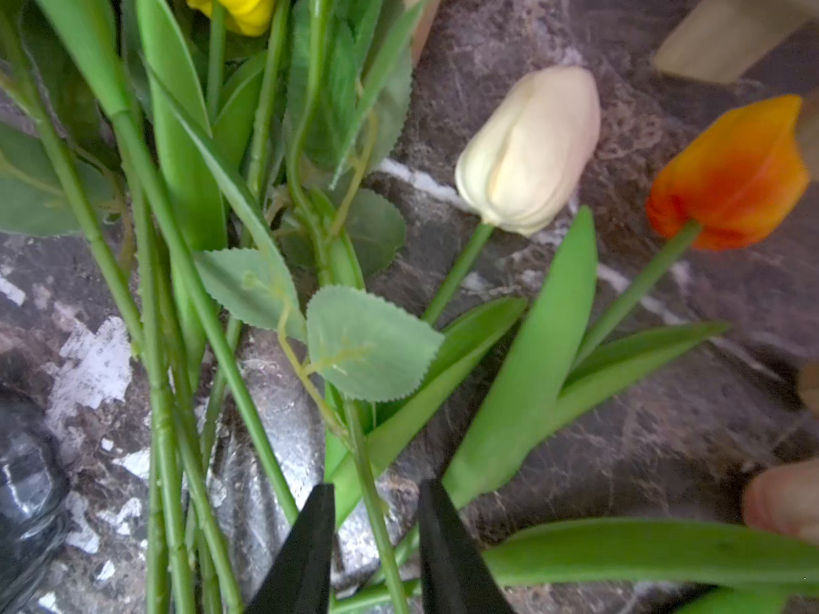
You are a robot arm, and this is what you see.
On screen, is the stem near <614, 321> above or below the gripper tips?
above
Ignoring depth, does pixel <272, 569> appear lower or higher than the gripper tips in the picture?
lower
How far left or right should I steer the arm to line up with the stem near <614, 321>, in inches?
3.1 in to the right
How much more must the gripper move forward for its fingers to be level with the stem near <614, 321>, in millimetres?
37 mm
